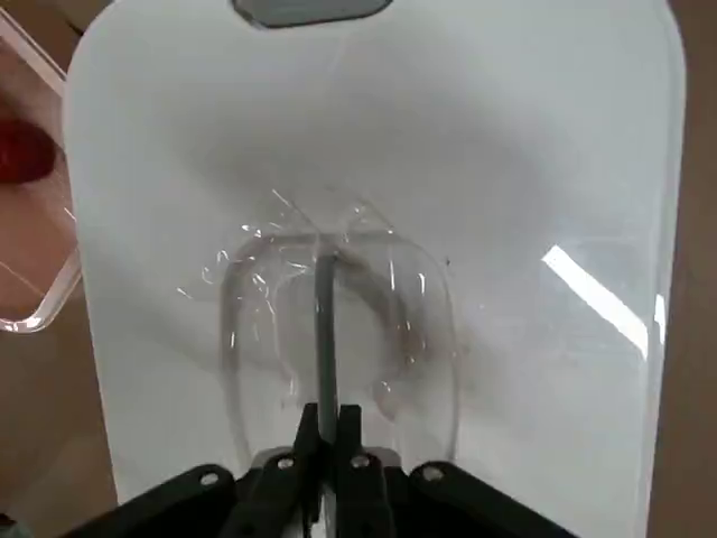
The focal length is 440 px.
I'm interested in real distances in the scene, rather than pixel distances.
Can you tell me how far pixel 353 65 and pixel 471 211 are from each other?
0.226ft

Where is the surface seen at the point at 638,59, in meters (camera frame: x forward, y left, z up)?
(0.145, -0.094, 0.071)

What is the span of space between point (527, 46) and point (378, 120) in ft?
0.18

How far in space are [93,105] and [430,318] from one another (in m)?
0.16

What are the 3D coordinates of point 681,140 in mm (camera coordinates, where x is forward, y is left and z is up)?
(201, -150, 61)

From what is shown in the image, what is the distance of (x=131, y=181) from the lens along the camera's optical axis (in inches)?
6.82

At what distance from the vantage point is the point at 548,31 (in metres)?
0.15

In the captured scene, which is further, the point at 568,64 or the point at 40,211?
the point at 40,211

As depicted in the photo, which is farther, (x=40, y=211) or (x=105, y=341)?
(x=40, y=211)

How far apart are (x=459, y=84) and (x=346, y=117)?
0.04 m

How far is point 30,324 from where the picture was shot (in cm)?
39.1

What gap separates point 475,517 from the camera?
0.283ft

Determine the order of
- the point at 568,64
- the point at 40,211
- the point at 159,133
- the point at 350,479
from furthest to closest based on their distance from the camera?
the point at 40,211 > the point at 159,133 > the point at 568,64 > the point at 350,479

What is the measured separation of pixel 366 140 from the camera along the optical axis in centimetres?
16.5

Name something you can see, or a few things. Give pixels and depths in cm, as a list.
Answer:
- thin bar handle (324, 324): 17.0 cm

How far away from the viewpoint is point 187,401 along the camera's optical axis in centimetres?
18.8

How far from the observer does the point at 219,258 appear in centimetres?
18.0

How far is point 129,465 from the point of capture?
197mm
